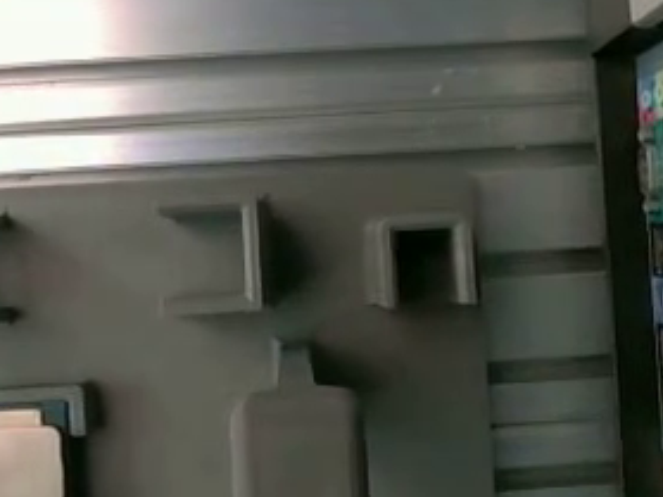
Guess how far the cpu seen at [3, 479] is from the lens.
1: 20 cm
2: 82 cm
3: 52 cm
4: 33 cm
4
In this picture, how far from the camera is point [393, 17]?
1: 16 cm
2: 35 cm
2
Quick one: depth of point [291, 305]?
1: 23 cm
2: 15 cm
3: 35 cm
3
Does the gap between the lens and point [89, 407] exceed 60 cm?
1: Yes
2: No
2
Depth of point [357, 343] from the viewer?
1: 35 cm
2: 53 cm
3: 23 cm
1
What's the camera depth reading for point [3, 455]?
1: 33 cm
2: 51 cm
1
